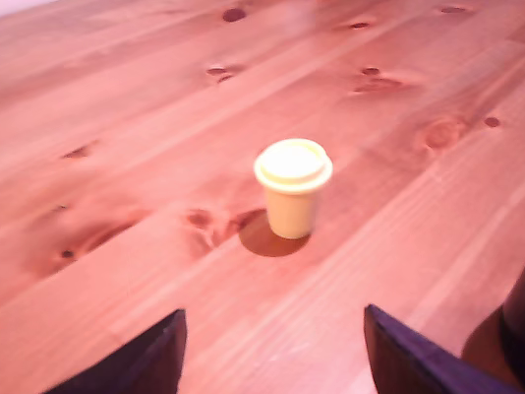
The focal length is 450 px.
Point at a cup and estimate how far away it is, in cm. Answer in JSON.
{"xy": [293, 168], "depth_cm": 20.4}
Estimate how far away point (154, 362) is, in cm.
10.5
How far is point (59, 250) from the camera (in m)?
0.228
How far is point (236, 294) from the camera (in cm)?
20.4
